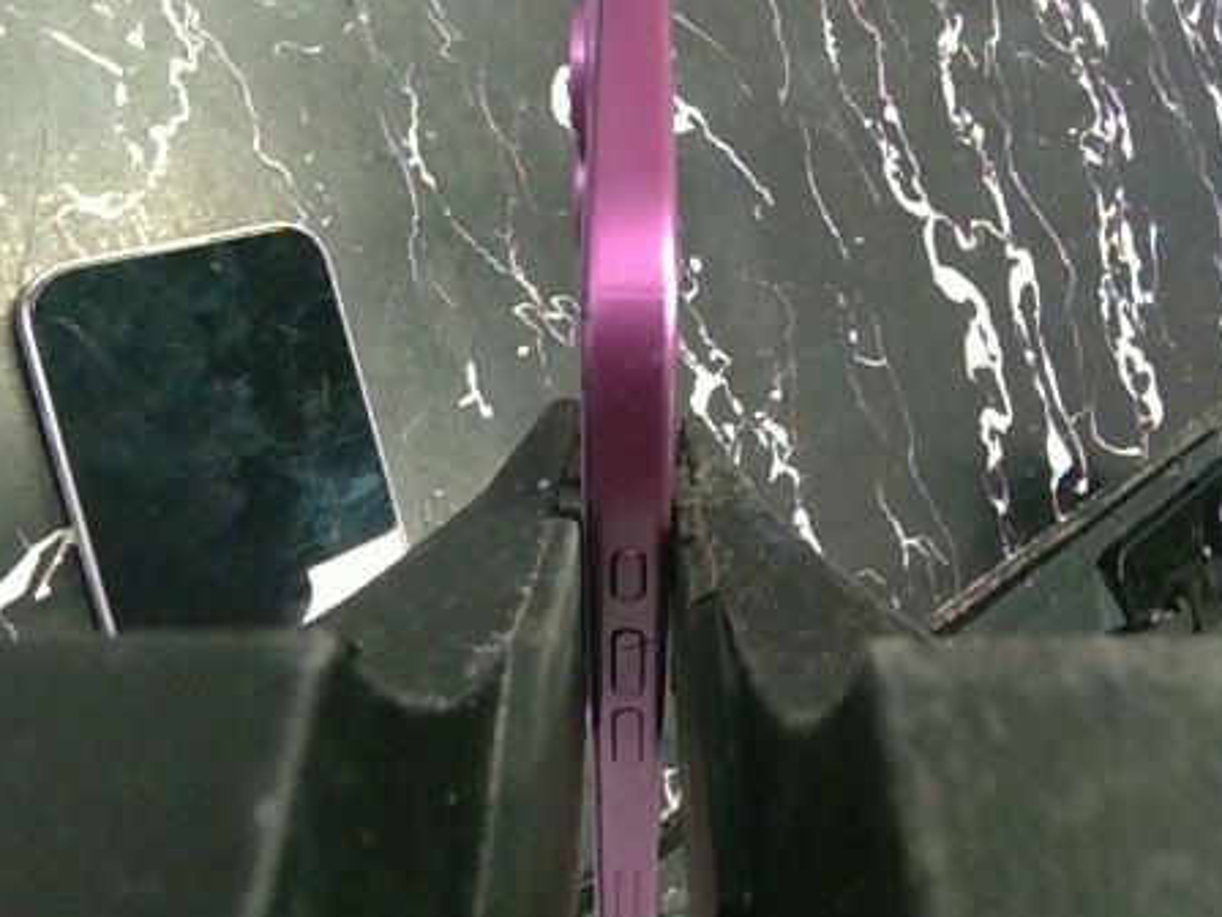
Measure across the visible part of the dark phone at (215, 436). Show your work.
True span ≈ 7.0 cm
Endpoints: (59, 478), (365, 396)
Span in the image = √((365 − 59)² + (478 − 396)²) = 317 px
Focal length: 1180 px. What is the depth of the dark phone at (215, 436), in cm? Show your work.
Depth = focal length × true span ÷ span in the image = 1180 × 7.0 ÷ 317 = 26.1 cm
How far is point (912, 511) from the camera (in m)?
0.421
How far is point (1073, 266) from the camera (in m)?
0.513
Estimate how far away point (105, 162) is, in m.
0.273
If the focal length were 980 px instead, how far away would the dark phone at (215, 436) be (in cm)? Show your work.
Depth = focal length × true span ÷ span in the image = 980 × 7.0 ÷ 317 = 21.6 cm
